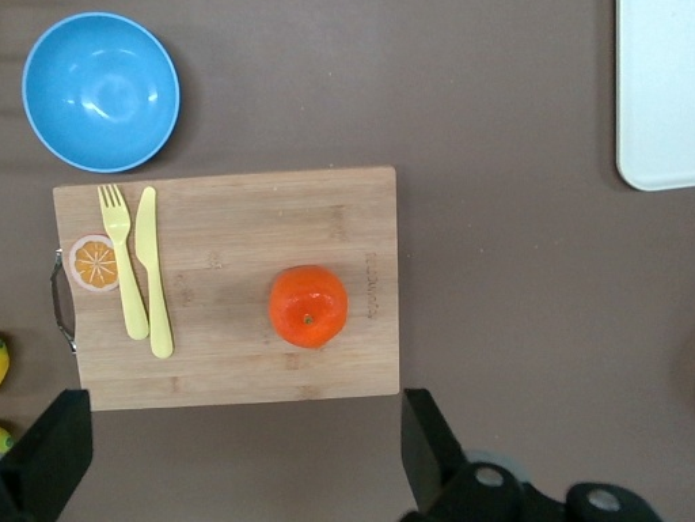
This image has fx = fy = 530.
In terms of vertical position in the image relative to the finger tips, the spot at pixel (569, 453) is further down.
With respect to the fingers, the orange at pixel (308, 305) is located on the right.
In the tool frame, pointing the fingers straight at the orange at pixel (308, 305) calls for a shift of 0.034 m to the right and 0.055 m down.
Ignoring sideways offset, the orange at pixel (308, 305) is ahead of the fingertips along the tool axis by 0.297 m.
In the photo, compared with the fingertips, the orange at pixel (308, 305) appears higher.
